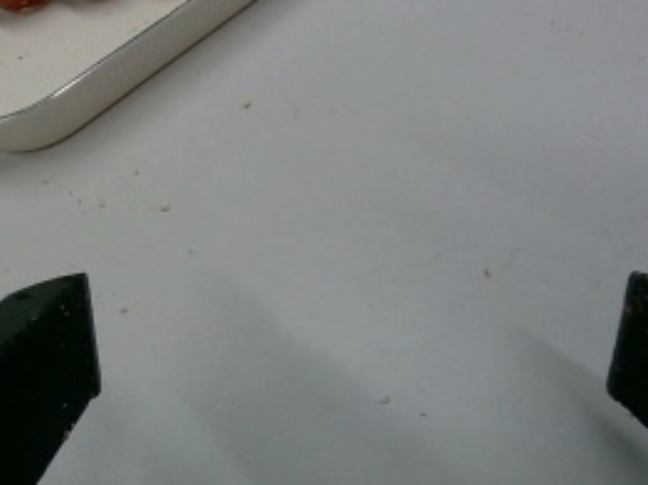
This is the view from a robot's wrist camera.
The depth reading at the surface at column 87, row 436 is 4 in.
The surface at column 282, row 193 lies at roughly 6 in from the camera.
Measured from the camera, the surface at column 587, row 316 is 5 in away.
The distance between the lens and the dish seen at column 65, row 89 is 6 in.
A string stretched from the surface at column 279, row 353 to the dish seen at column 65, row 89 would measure 4 in.
